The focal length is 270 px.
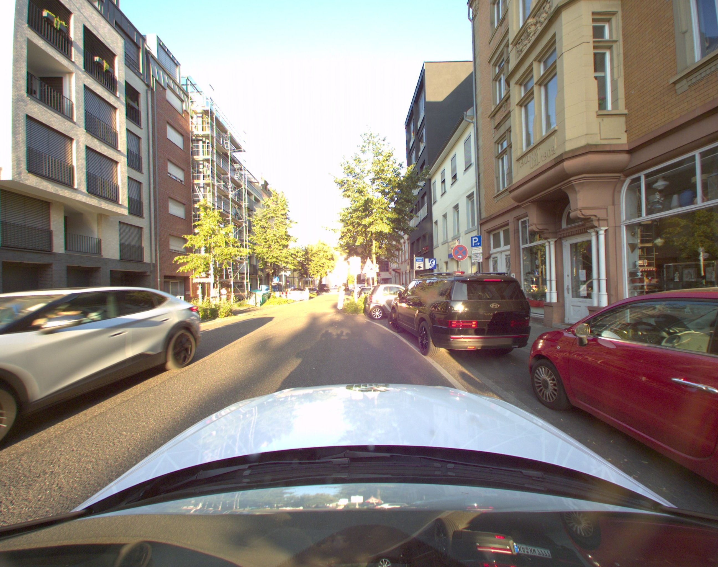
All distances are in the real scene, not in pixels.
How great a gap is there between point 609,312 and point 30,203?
19053mm

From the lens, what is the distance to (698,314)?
6.50ft

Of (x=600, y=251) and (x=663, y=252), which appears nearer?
(x=600, y=251)

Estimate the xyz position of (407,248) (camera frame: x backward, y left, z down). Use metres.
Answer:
(-32.95, -5.31, -4.09)

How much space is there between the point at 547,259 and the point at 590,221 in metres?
1.99

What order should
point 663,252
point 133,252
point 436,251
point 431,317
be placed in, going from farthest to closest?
point 436,251 > point 133,252 > point 663,252 > point 431,317

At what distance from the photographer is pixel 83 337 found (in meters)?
3.38

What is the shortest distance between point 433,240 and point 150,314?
2013 centimetres

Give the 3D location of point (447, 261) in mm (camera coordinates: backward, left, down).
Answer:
(-19272, -5982, -1431)

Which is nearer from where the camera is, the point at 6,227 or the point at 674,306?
the point at 674,306

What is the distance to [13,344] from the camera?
2755 mm

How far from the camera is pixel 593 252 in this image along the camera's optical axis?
22.7 feet

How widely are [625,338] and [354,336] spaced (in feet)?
19.9

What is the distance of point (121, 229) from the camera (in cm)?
1600

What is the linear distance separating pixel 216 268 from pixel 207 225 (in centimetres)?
313

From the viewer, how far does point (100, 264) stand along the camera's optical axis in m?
14.4

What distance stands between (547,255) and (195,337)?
32.8 feet

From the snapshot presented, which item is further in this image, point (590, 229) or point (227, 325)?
point (227, 325)

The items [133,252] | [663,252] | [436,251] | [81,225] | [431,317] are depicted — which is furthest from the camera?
[436,251]

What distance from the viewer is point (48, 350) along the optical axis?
118 inches

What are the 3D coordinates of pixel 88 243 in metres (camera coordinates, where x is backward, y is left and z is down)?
(-14.48, 14.87, -2.05)

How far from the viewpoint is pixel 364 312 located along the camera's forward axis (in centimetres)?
1448

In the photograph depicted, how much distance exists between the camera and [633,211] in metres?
6.63
